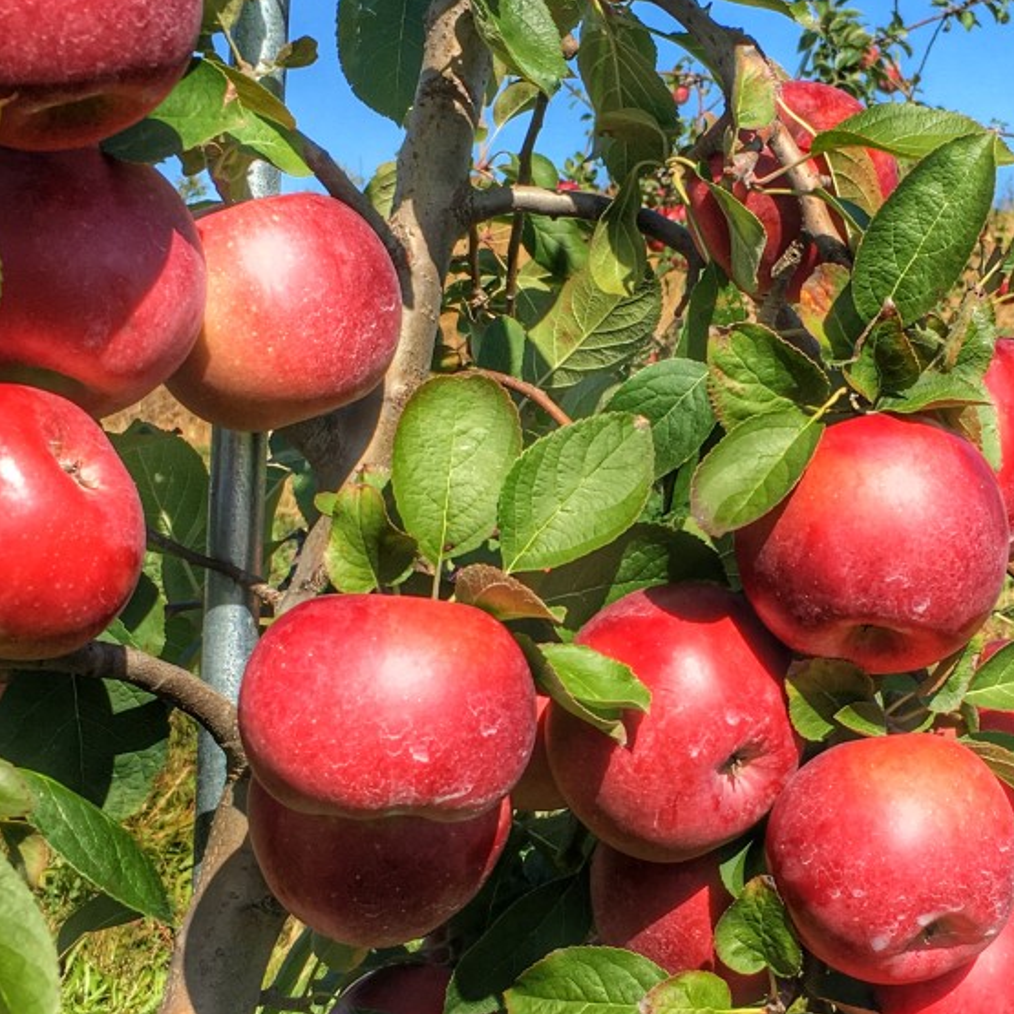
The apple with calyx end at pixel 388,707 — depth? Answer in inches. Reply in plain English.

The camera sees the apple with calyx end at pixel 388,707 at a depth of 24.3in.

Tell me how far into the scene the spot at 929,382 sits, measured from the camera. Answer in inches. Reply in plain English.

Seen from the camera, the spot at 929,382 lies at a depth of 26.7in.

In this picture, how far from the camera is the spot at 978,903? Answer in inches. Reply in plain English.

The distance between the lens and the spot at 978,903 is 26.6in.

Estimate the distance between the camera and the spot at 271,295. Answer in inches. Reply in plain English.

The depth of the spot at 271,295 is 27.0in.

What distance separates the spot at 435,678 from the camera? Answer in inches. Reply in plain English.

Relative to the camera, the spot at 435,678 sits at a depth of 24.6in.

